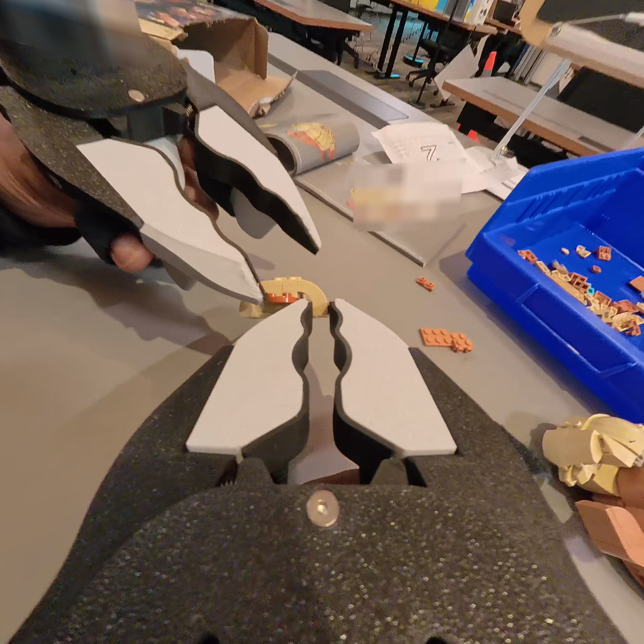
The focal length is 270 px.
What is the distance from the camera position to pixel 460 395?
7.8 centimetres

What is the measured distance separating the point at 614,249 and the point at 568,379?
0.278 metres

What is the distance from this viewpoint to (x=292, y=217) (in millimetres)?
144

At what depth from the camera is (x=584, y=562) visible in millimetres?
151

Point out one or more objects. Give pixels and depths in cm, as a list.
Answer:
- grey table [87, 348]: 16.8 cm
- booklet [313, 143]: 31.7 cm
- blue bin [557, 348]: 22.4 cm

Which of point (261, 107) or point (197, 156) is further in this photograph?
point (261, 107)

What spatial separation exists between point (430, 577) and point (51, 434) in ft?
0.610

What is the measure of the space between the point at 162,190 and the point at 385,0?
502.9cm

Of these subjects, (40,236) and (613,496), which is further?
(40,236)

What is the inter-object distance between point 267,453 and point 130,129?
0.157 meters

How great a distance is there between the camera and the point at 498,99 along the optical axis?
1.378m

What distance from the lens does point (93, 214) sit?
0.411 ft

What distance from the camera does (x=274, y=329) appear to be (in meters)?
0.104

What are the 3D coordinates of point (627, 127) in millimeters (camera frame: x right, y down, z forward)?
(1919, -1218, 1696)

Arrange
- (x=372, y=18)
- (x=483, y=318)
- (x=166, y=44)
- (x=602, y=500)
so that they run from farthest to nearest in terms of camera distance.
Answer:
(x=372, y=18)
(x=166, y=44)
(x=483, y=318)
(x=602, y=500)

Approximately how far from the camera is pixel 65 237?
0.632ft

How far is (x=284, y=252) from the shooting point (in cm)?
25.2

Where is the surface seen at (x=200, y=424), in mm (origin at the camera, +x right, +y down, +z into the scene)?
(-31, 26, 68)
